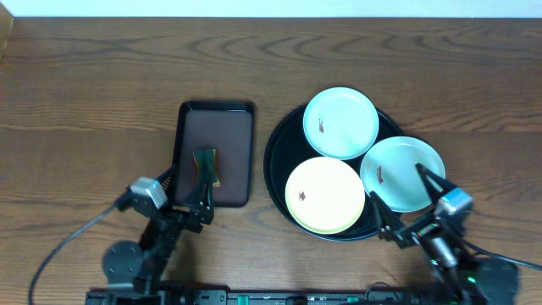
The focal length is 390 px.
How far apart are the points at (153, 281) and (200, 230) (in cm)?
10.5
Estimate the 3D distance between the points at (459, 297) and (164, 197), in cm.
50.0
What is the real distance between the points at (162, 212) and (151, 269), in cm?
9.3
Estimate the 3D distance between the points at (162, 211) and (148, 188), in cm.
5.8
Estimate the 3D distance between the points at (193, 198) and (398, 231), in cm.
31.4
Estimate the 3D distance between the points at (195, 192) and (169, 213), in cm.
5.2
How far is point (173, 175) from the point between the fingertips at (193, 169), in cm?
4.5
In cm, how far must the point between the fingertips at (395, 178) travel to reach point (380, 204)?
6.2
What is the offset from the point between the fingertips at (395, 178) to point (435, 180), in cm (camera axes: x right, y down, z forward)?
6.2, 0.2, -1.1
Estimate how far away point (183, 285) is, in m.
0.720
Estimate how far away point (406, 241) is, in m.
0.615
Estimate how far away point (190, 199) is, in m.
0.608
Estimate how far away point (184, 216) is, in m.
0.599
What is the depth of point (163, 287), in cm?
69.9
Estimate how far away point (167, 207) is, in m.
0.620
